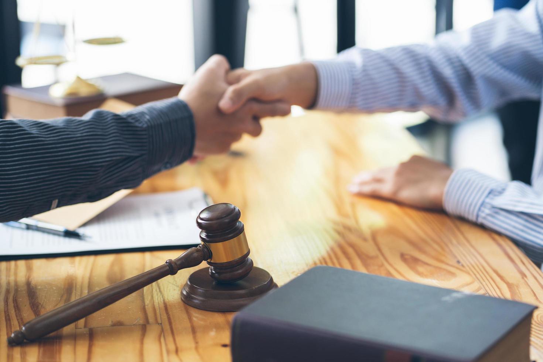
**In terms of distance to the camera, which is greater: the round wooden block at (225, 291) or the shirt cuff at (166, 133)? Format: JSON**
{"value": "shirt cuff"}

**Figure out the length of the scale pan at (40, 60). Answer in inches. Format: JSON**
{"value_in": 3.2}

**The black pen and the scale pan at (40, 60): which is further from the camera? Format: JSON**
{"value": "scale pan"}

